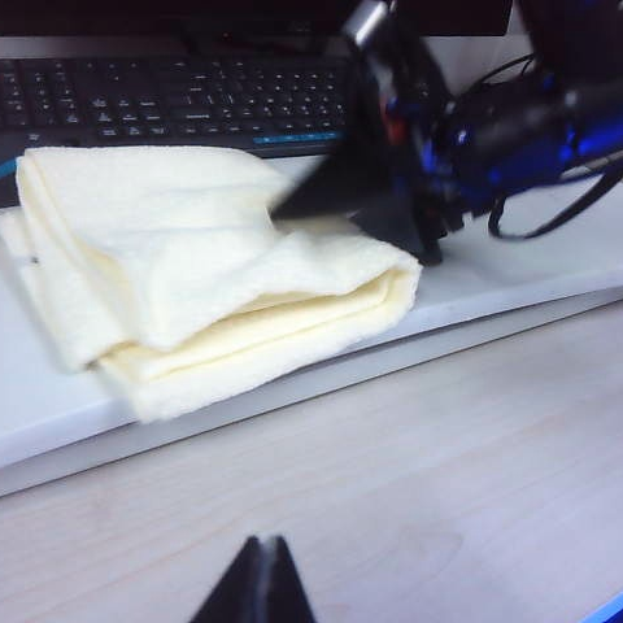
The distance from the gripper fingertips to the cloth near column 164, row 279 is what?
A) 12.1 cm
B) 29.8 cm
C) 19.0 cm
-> C)
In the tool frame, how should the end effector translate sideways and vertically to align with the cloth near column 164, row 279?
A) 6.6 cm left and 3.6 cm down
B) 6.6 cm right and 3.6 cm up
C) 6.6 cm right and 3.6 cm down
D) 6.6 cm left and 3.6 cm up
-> A)
